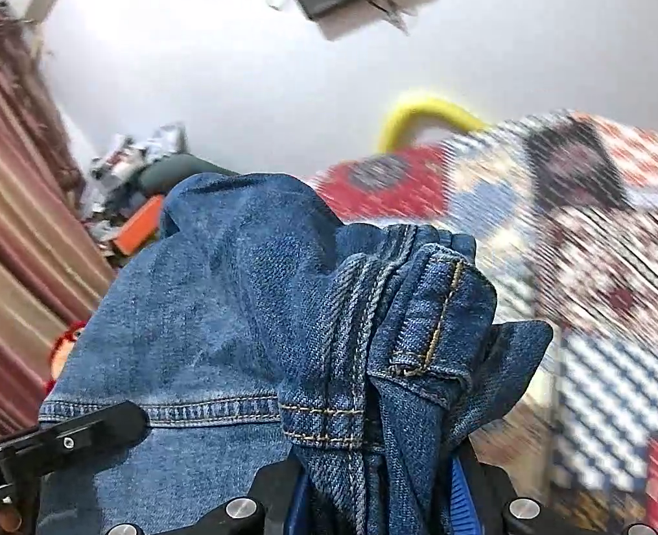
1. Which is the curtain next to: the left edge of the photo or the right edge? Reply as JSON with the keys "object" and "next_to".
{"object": "curtain", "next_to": "left edge of the photo"}
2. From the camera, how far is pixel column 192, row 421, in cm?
14.9
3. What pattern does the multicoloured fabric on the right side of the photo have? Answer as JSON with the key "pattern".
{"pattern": "patchwork"}
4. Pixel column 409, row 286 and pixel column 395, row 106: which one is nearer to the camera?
pixel column 409, row 286
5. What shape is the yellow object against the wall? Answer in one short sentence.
It is a curved arch.
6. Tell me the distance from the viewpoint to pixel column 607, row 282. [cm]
39.4
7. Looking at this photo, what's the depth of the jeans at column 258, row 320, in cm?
13.9
